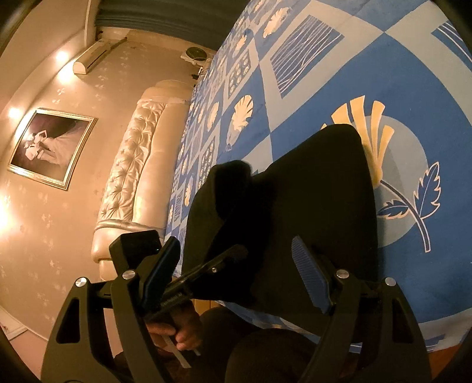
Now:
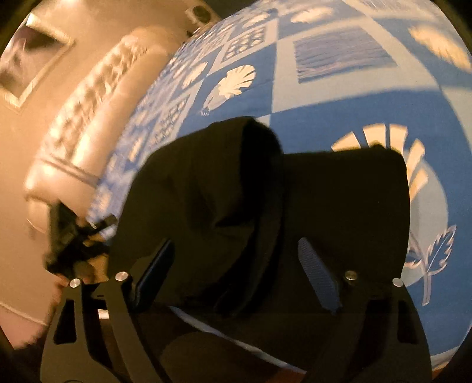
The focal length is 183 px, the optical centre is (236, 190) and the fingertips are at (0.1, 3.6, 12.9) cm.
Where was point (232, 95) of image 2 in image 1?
[242, 127]
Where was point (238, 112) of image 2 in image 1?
[249, 141]
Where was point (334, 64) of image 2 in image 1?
[301, 66]
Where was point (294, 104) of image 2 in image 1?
[283, 118]
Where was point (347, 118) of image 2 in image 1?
[319, 113]
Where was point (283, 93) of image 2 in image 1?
[274, 112]
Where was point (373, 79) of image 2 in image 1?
[329, 64]
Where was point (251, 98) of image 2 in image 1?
[255, 125]
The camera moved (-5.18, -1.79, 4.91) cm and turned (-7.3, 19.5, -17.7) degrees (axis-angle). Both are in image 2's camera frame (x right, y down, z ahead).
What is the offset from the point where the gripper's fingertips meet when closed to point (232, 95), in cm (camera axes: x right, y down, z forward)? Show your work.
Match in image 1: (242, 127)
Lens distortion: too large to triangulate
Depth: about 29.3 cm
Right of the camera: about -0.8 cm
Down from the camera: about -17.0 cm
Offset = (right, down, depth) - fingertips = (-0.8, -17.0, 29.3) - (0.1, 3.6, 12.9) = (-0.9, -20.6, 16.4) cm
If I closed now, would that point be between the fingertips? no
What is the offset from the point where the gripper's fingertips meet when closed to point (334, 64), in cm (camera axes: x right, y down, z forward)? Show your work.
Match in image 1: (301, 66)
Lens distortion: too large to triangulate
Depth: about 17.6 cm
Right of the camera: about 13.4 cm
Down from the camera: about -17.2 cm
Offset = (right, down, depth) - fingertips = (13.4, -17.2, 17.6) - (0.1, 3.6, 12.9) = (13.3, -20.8, 4.7) cm
If I closed now, would that point be between the fingertips? no
